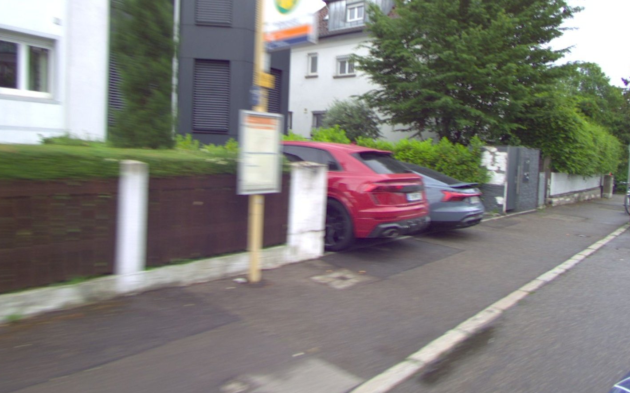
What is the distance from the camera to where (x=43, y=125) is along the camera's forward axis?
10.2 m

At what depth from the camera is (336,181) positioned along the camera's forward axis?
22.0 feet

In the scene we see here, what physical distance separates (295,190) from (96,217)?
8.70 ft

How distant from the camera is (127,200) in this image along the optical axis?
160 inches

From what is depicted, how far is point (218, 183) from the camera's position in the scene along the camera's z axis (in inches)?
191

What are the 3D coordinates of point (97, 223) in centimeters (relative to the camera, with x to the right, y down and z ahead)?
(-198, 24, 385)

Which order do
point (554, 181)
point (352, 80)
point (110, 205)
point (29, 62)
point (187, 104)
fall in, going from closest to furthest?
point (110, 205), point (29, 62), point (187, 104), point (554, 181), point (352, 80)

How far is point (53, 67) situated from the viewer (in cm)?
1034

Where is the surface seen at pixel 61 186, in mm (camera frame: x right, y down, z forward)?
(-2176, -79, 3599)

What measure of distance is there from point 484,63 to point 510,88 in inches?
43.8

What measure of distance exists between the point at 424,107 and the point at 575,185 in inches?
315

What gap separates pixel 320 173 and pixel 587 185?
736 inches

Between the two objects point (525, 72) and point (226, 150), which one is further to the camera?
point (525, 72)

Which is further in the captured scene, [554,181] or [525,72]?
[554,181]

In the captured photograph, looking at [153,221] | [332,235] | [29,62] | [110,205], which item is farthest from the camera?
[29,62]

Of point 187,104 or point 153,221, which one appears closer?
point 153,221

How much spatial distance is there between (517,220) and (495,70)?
5.29 metres

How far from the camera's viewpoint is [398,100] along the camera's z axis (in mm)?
16620

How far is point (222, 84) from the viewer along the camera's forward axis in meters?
13.1

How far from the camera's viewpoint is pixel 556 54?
15.1 meters

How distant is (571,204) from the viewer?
17.3 meters

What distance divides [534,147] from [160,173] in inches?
631

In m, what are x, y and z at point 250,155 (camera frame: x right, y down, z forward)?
(-0.72, -0.44, 4.80)
